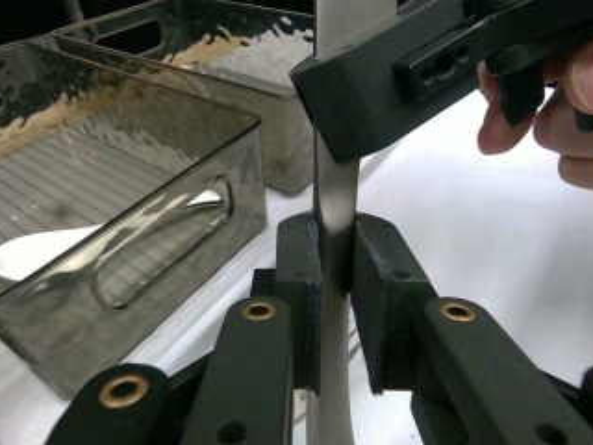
[request] Which is at a greater distance from the camera, point (160, 67) or the flat metal knife seen at (332, 197)?
[reply] point (160, 67)
[request] How far do you reckon the flat metal knife seen at (332, 197) is from point (67, 123)? (Unit: centimeters)
[reply] 36.1
[request] Need to know how much deeper point (17, 203) is than point (347, 141). (Unit: centimeters)
[reply] 19.6
[request] What distance separates point (6, 141) from the camera? (Unit: centimeters)
[reply] 33.8
